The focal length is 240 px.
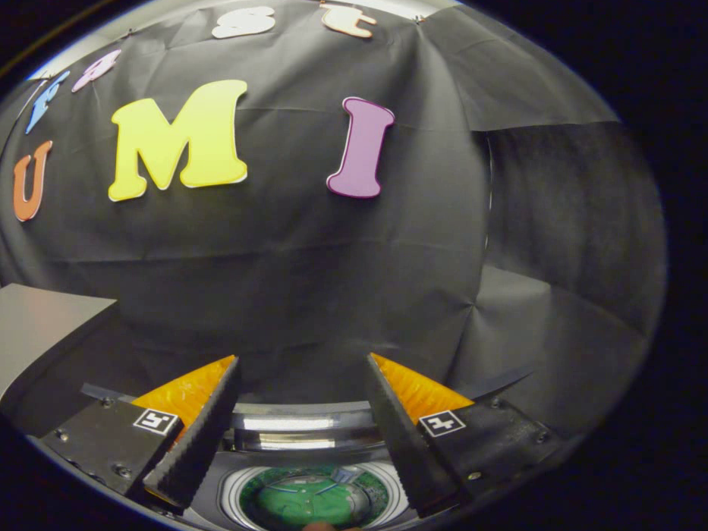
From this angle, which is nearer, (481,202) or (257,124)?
(257,124)

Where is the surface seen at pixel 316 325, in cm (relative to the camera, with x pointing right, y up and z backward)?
(-10.2, -19.3, -65.8)

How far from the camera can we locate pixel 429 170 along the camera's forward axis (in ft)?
1.791

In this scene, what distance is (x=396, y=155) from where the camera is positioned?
54.6 centimetres

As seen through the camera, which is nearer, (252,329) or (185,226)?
(185,226)

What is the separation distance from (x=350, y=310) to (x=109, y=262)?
2.267ft

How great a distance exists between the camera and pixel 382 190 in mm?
576

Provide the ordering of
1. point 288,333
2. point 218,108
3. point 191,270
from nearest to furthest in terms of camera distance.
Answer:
point 218,108, point 191,270, point 288,333

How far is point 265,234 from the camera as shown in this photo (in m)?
0.519

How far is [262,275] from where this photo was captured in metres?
0.556

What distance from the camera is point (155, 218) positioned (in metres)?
0.403

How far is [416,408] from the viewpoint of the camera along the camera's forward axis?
8.6cm

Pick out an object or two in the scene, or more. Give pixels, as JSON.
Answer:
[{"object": "round grey washing machine drum", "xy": [310, 501]}]

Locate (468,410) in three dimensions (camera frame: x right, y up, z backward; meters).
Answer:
(0.052, -0.067, -0.075)

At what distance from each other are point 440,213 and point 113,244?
0.830 m

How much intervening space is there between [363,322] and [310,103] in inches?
26.22

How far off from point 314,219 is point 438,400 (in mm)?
510

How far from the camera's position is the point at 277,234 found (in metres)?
0.530
